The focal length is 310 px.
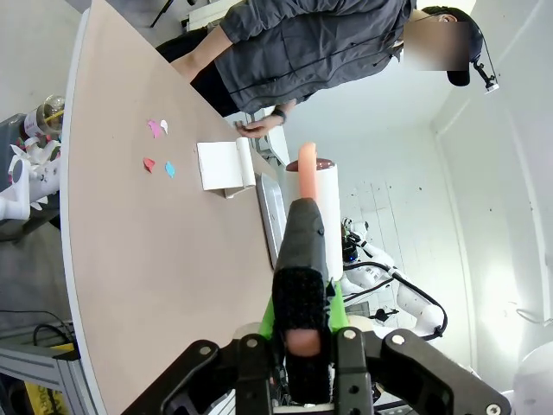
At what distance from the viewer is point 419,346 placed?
93 mm

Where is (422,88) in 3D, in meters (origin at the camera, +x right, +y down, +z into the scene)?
(1.606, -1.561, 3.138)

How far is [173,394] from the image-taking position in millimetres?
79

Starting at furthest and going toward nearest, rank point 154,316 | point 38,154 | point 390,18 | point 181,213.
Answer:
point 390,18
point 38,154
point 181,213
point 154,316

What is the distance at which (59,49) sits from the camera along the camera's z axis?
3.294 feet

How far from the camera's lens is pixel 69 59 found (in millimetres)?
1079

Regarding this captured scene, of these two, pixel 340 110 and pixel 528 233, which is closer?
pixel 528 233

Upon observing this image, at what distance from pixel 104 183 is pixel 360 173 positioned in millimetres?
4131

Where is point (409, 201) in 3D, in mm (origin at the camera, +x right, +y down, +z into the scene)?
(1702, -294, 3980)

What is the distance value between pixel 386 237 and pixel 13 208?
4132 mm

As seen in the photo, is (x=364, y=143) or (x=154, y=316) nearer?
(x=154, y=316)

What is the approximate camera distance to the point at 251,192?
0.958 meters

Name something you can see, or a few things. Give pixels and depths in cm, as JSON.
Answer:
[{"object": "paper scraps", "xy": [156, 129], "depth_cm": 46.0}, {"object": "tan worktop", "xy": [156, 277], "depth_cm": 39.5}]

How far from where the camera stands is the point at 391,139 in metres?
4.092

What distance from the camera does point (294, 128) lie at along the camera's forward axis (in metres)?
4.076

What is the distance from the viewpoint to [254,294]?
78.3 cm

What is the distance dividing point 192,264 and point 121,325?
0.203 meters

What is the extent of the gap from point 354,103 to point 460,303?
9.712 feet
